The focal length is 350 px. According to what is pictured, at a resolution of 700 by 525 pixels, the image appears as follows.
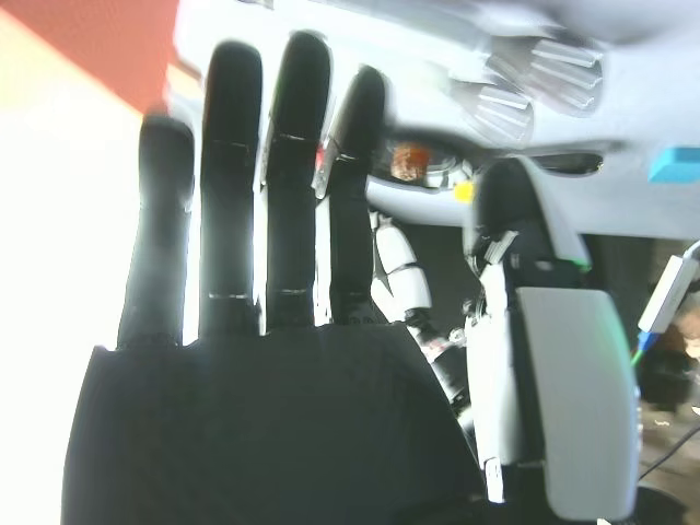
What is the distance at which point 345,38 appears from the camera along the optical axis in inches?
9.88

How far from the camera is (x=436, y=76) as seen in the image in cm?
27.8

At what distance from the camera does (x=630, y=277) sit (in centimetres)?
107.1

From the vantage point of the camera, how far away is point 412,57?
0.852 feet

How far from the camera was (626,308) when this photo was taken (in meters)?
1.075
